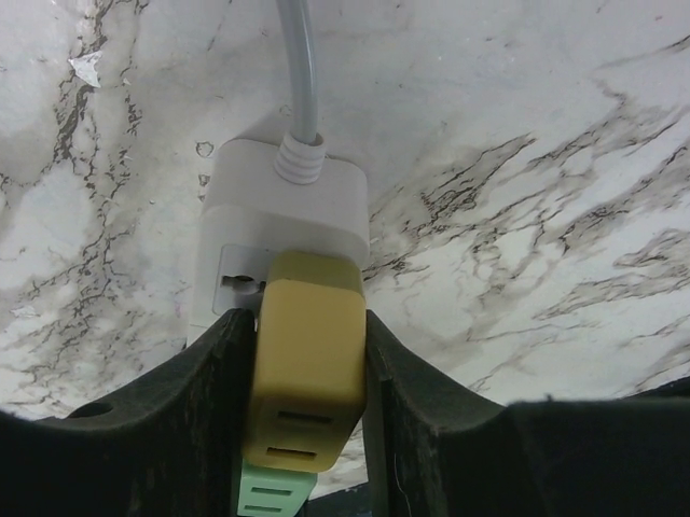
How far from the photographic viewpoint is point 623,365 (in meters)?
0.255

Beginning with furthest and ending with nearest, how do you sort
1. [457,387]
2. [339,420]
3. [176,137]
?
[176,137] → [339,420] → [457,387]

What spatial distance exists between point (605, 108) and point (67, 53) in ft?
0.503

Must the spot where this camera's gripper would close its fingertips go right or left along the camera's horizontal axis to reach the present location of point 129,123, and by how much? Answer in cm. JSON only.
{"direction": "left", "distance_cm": 5.1}

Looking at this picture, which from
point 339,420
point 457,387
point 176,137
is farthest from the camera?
point 176,137

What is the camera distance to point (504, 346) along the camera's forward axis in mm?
234

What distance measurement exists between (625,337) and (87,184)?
0.810ft

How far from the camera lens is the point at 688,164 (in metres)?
0.160

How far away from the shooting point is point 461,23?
12.2 cm

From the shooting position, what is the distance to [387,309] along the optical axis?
207 millimetres

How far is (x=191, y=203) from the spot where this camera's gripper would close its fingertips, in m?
0.056

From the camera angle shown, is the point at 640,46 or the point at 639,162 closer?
the point at 640,46

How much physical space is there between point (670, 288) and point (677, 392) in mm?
112

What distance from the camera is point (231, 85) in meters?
0.129

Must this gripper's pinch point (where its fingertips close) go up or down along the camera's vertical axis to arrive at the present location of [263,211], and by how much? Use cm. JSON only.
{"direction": "up", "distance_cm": 3.2}

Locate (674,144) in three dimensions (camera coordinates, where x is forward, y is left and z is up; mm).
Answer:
(155, -106, 37)

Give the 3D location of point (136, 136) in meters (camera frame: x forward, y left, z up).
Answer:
(0.138, 0.063, 0.037)

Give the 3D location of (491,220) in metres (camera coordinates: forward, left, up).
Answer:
(0.173, -0.053, 0.014)

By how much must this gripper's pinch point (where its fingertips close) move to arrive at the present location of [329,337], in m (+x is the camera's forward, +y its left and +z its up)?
(-0.029, -0.009, 0.000)

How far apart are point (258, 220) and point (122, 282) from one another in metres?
0.089

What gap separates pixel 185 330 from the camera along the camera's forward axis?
209 millimetres

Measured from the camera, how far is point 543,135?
5.84 inches

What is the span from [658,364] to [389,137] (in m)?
0.213

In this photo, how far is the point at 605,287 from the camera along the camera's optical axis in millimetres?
205

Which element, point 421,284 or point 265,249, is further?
point 421,284

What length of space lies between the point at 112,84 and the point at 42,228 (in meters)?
0.067

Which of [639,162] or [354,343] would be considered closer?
[354,343]
